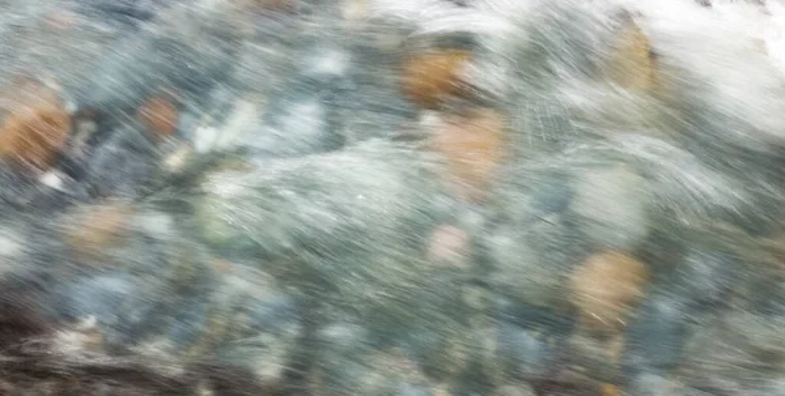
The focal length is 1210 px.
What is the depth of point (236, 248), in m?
1.146
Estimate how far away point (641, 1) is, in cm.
126.5
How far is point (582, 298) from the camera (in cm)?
113.5
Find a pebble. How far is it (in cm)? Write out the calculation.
Position in the image: (656, 336)
Opposite edges: (633, 378), (673, 297)
Apparent size = √((673 − 633)² + (378 − 297)²) = 90 px
Real size ≈ 8.5 cm
Distance from the camera = focal length × real size ÷ apparent size = 1210 × 8.5 ÷ 90 = 114.3 cm
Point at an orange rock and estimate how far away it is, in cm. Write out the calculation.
Position in the image: (471, 150)
Opposite edges: (466, 198), (476, 110)
Apparent size = √((476 − 466)² + (198 − 110)²) = 89 px
Real size ≈ 8.5 cm
Distance from the camera = focal length × real size ÷ apparent size = 1210 × 8.5 ÷ 89 = 115.6 cm
